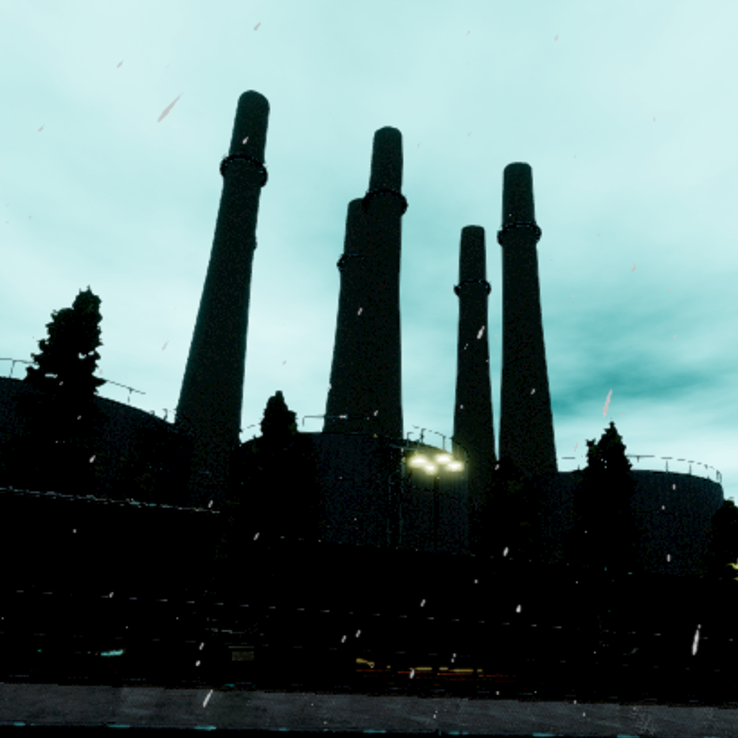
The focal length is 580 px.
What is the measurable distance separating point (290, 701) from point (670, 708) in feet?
39.1

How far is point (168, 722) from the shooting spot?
9461 millimetres

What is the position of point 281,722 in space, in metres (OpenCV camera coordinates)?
(-1.67, 6.82, 10.19)

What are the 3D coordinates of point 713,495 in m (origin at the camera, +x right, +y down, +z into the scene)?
(25.80, 9.97, 43.19)

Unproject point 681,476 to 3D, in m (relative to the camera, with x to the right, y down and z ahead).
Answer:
(22.79, 8.28, 42.22)

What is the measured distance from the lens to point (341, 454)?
36487mm

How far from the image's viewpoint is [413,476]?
37.1 m

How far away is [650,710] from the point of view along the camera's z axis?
52.2 feet

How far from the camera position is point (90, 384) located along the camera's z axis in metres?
27.9

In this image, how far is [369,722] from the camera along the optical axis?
10.8 metres

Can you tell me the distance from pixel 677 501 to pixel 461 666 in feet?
100

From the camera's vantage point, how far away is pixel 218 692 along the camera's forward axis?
44.6 feet

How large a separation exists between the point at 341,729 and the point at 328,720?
1.07 m

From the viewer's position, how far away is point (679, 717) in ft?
48.6

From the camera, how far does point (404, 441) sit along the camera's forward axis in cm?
3734
